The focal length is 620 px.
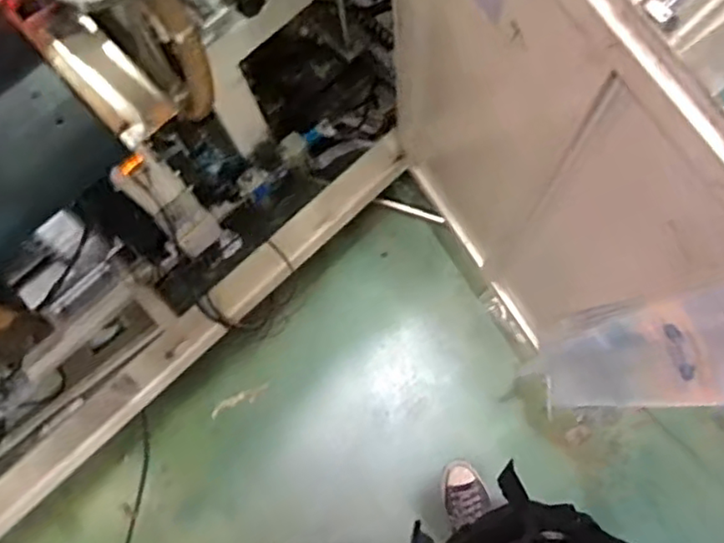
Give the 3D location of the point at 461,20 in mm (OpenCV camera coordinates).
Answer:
(134, -338, 832)

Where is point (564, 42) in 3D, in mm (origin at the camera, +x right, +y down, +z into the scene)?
(206, -233, 621)

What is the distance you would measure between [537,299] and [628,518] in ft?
1.987

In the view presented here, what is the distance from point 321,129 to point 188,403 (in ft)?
2.526

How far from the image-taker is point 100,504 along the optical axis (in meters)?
1.548

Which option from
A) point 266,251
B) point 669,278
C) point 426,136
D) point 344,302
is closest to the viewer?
point 669,278

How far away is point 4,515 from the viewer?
4.664ft

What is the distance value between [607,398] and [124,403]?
106.1 cm

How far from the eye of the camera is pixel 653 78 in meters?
0.515

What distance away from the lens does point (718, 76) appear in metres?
1.631

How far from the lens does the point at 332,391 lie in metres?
1.626

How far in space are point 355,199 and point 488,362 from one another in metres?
0.544

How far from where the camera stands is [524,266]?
128.8 cm

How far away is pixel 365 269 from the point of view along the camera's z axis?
163.0 centimetres

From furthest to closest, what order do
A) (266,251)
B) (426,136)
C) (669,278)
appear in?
(266,251) → (426,136) → (669,278)

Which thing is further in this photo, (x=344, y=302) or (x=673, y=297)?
(x=344, y=302)

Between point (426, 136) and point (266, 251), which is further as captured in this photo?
point (266, 251)

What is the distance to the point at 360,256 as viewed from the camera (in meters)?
1.630

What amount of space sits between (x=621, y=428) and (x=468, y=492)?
449 mm

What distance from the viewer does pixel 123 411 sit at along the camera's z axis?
1473 millimetres

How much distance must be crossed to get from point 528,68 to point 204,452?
1273 mm

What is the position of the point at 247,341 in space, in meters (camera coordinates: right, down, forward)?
(-0.296, 0.181, 1.642)

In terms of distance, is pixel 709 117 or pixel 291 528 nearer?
pixel 709 117
